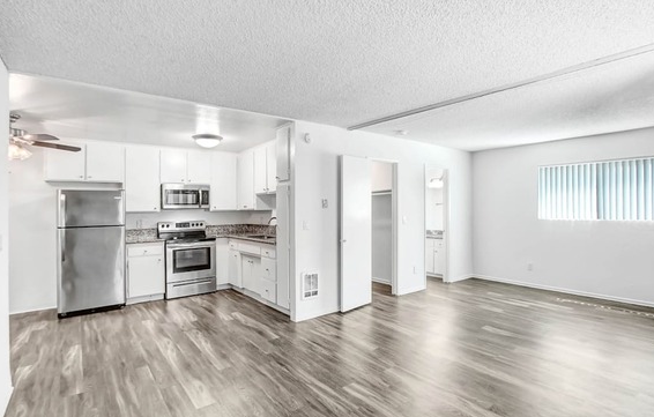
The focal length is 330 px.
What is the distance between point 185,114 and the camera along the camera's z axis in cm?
398

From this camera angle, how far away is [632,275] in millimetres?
4593

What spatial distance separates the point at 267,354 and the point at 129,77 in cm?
276

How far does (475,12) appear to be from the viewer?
6.29 feet

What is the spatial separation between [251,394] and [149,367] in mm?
1132

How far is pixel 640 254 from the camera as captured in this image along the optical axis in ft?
14.8

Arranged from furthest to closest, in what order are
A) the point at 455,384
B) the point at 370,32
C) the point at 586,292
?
1. the point at 586,292
2. the point at 455,384
3. the point at 370,32

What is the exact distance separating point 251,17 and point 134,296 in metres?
4.77

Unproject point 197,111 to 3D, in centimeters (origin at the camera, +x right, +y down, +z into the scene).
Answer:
(-144, -108, 384)

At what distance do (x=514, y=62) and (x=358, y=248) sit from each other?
2964 mm

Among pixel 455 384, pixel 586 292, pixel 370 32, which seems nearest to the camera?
pixel 370 32

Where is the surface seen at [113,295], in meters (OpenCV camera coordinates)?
(-3.08, 1.27, 4.96)

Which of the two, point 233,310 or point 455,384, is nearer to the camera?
point 455,384

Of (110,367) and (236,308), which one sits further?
(236,308)

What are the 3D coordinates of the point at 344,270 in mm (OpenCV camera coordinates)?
(257, 867, 4557)

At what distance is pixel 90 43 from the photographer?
235cm

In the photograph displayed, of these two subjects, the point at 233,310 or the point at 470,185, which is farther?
the point at 470,185

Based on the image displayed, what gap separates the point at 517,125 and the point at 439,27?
305cm

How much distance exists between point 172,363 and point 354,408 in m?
1.81

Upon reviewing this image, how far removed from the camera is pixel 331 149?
15.1 ft

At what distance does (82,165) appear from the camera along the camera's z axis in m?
5.21

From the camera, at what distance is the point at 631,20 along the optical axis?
1960 mm

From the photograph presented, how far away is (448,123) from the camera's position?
4.40 metres
